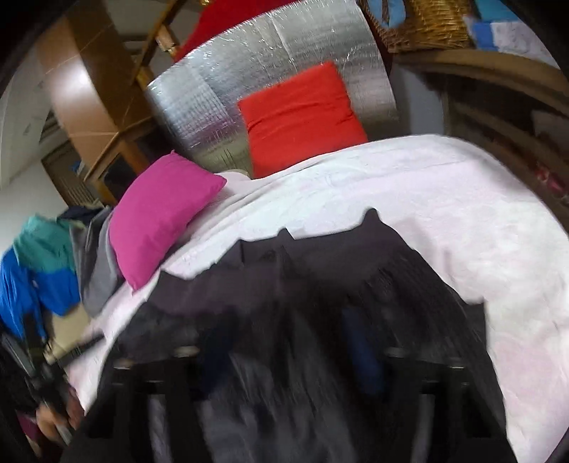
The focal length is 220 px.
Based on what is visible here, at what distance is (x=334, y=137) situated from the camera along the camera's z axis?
0.591m

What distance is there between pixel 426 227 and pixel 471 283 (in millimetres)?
106

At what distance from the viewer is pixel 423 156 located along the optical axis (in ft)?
1.258

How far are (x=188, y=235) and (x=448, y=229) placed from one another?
563mm

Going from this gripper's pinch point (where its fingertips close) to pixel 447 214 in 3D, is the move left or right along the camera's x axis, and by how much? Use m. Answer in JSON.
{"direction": "right", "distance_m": 0.231}

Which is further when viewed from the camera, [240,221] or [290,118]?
[290,118]

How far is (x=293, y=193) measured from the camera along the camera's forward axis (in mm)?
457

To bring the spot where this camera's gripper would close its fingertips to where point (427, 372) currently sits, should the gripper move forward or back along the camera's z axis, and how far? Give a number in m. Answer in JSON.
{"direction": "back", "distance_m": 0.075}

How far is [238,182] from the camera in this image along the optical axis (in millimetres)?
602

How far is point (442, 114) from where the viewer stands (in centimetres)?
62.6

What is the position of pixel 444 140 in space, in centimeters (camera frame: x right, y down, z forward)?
(40.1, -28.3, 40.1)

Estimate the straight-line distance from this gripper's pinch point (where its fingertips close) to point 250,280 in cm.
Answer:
13.7

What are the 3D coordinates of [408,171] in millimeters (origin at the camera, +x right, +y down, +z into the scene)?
(237, -157, 363)

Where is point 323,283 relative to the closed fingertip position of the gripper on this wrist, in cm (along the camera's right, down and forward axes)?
(3.3, -0.4, 8.4)

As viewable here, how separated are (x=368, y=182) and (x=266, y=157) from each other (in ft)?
1.309

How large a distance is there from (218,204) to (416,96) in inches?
34.28

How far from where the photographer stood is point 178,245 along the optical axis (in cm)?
52.9

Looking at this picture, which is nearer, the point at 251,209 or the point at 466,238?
the point at 466,238

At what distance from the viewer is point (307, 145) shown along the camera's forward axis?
0.612 metres

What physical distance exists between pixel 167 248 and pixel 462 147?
2.480 ft

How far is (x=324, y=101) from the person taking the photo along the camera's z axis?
1.926ft

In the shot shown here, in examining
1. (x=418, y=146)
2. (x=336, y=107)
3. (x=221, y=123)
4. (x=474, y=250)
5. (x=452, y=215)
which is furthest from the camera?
(x=221, y=123)

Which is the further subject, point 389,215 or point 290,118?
point 290,118

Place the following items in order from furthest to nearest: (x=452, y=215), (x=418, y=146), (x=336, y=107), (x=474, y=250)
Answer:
1. (x=336, y=107)
2. (x=418, y=146)
3. (x=452, y=215)
4. (x=474, y=250)

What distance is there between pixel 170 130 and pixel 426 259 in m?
1.091

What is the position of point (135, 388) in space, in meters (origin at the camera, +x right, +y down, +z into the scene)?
(-0.051, 0.045, 0.048)

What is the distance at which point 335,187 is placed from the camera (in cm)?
41.4
